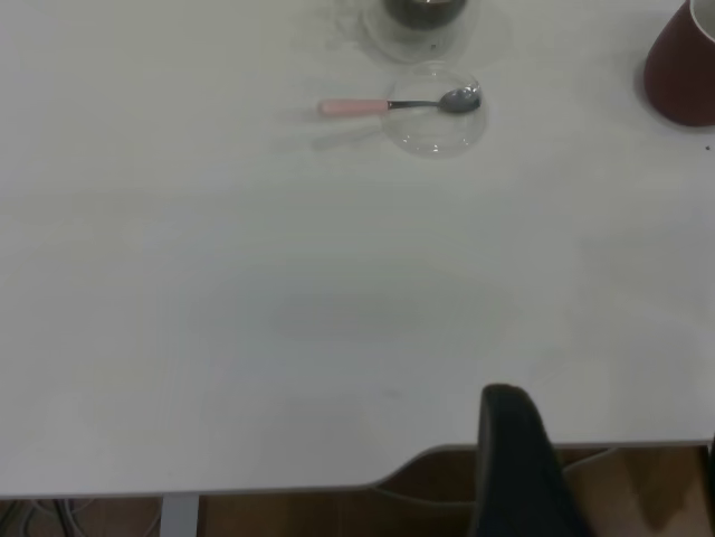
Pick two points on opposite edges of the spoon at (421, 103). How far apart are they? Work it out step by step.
True size ≈ 13.4 cm
Edges: (322, 113), (480, 98)
Apparent size = √((480 − 322)² + (113 − 98)²) = 159 px
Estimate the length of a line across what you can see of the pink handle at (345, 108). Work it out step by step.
True size ≈ 5.8 cm
Edges: (318, 108), (388, 108)
Apparent size = 388 − 318 = 70 px
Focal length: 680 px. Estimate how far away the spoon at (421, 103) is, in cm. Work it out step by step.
Distance from the camera = focal length × true size ÷ apparent size = 680 × 13.4 ÷ 159 = 57.3 cm
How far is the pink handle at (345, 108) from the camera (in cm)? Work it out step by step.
Distance from the camera = focal length × true size ÷ apparent size = 680 × 5.8 ÷ 70 = 56.3 cm
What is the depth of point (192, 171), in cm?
54.5
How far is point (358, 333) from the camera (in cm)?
49.6
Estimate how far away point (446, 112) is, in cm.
57.8
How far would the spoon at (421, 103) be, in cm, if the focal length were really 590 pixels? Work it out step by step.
Distance from the camera = focal length × true size ÷ apparent size = 590 × 13.4 ÷ 159 = 49.7 cm
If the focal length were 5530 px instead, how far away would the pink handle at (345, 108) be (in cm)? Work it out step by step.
Distance from the camera = focal length × true size ÷ apparent size = 5530 × 5.8 ÷ 70 = 458.2 cm
